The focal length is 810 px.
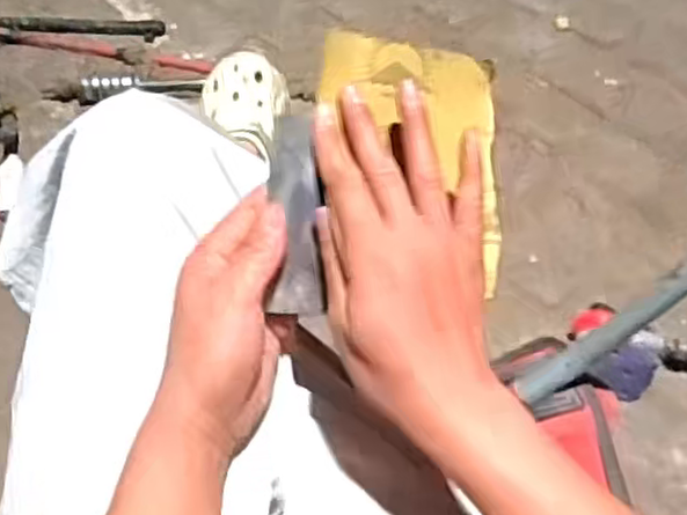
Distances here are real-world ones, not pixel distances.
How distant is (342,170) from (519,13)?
113.0 cm

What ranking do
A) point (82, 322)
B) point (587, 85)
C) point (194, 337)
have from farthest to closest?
point (587, 85) > point (82, 322) > point (194, 337)

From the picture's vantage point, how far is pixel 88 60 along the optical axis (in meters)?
1.345

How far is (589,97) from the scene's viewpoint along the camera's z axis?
1.324m

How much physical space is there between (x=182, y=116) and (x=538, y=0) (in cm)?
116.1

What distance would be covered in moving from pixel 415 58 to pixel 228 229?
5.67 inches

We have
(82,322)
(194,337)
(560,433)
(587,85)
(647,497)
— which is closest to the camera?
(194,337)

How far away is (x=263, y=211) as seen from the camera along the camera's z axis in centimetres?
41.6

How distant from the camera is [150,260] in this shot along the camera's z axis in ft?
1.514

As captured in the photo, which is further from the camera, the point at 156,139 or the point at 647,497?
the point at 647,497

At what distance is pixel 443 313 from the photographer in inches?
15.71

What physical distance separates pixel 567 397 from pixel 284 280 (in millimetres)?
259

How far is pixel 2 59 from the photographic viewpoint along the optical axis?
133.6 cm

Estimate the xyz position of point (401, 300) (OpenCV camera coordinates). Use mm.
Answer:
(28, 21, 398)

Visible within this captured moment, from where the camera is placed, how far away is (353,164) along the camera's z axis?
41.4 cm

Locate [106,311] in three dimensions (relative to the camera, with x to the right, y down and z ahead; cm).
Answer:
(-13.5, 3.1, 45.6)

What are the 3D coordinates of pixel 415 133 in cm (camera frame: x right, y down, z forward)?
(3.7, -6.5, 42.1)

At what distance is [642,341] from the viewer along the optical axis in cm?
103.7

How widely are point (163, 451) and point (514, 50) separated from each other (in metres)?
1.172

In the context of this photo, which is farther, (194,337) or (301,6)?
(301,6)

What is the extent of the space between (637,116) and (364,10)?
497 mm

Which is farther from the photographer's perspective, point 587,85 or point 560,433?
point 587,85

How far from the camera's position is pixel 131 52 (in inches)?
53.53
